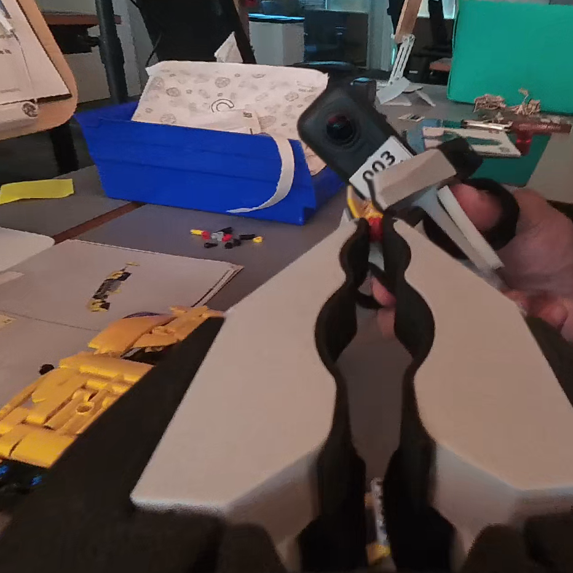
The depth of point column 549, row 249 is 24.0 centimeters.
Looking at the blue bin near column 202, row 165 and the yellow car model near column 49, row 414, the one further back is the blue bin.
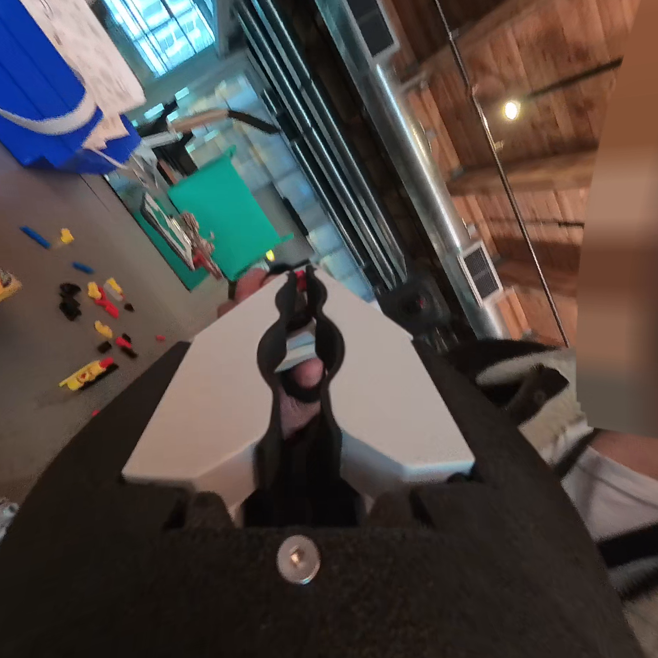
The depth of point column 4, row 467 is 16.1 centimeters.
Looking at point column 647, row 483 and point column 216, row 641, the one further back is point column 647, row 483.
